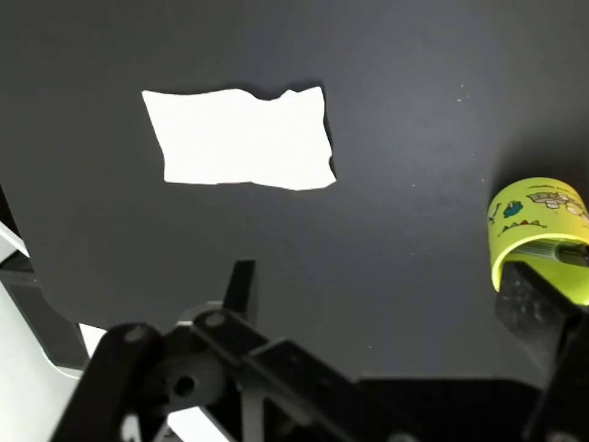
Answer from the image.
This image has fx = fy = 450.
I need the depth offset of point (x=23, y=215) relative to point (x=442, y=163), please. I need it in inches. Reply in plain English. Estimated 8.7in.
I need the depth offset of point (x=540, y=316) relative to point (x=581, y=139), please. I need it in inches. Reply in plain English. Estimated -10.4in.
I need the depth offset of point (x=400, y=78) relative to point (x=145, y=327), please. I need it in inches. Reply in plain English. Estimated 11.8in.
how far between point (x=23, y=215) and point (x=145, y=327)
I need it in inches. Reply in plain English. roughly 26.2in
